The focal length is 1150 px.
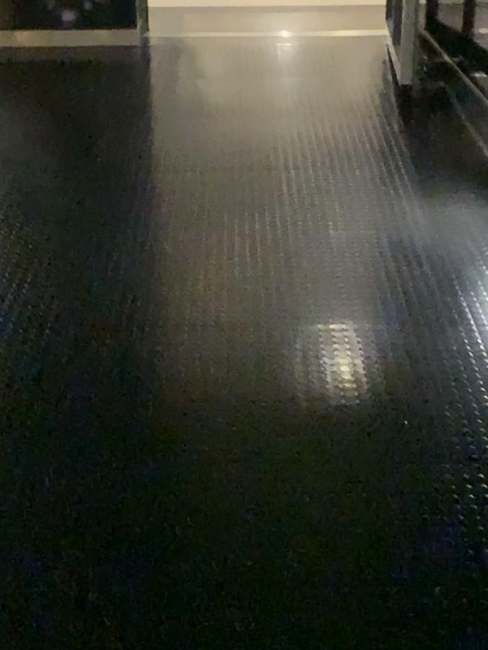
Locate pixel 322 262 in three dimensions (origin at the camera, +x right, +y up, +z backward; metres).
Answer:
(0.24, 0.19, -3.54)

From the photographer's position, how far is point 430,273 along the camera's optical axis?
3.44 metres

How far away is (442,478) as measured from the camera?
2564 millimetres

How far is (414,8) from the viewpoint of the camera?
187 inches

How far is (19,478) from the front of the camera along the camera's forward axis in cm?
256

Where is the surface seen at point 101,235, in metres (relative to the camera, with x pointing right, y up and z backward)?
(-0.47, 0.29, -3.76)

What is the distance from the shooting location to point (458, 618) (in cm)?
218

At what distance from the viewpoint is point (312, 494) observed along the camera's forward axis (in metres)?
2.52

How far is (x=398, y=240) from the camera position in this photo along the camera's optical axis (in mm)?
3667

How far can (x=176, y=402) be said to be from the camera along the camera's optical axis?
2.81m

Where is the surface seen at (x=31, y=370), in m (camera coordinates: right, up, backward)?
(-0.54, -0.11, -2.96)

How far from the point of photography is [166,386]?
288 centimetres
